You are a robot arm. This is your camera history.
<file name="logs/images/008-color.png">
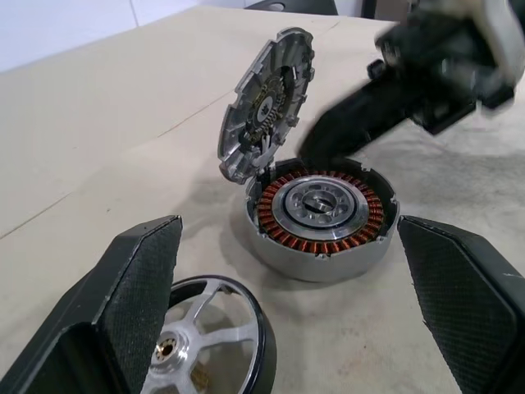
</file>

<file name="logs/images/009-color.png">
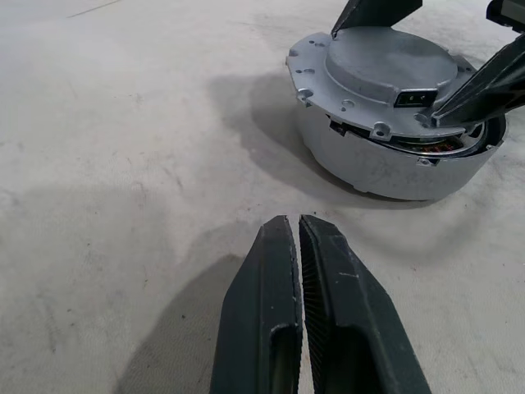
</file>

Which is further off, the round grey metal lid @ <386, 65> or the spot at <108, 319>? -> The round grey metal lid @ <386, 65>
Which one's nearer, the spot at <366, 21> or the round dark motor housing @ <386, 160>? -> The round dark motor housing @ <386, 160>
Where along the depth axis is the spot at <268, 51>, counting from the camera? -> 22.1 cm
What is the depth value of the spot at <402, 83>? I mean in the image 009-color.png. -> 12.7 cm
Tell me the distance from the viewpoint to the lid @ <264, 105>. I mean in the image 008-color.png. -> 17.3 cm
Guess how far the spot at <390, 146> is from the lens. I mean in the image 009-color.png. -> 12.2 cm
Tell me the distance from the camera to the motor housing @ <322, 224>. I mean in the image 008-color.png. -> 18.1 cm
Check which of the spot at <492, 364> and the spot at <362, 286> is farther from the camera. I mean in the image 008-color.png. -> The spot at <362, 286>
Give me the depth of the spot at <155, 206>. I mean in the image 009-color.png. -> 13.1 cm
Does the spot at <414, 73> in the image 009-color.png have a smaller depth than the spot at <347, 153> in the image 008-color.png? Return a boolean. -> True
